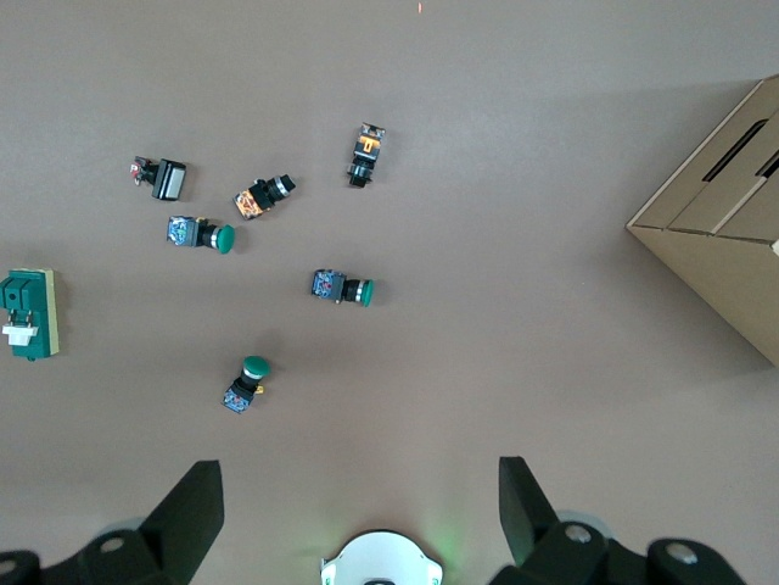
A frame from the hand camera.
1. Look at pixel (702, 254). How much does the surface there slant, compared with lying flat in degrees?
About 90°.
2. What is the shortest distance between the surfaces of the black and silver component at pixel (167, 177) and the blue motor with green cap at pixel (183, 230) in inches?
About 0.7 in.
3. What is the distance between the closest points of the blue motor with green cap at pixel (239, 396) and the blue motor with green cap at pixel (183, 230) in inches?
About 5.7 in.
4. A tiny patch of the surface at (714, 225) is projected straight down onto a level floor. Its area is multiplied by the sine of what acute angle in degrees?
About 1°.
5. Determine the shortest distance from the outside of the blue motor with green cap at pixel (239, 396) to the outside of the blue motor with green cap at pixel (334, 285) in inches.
About 4.7 in.
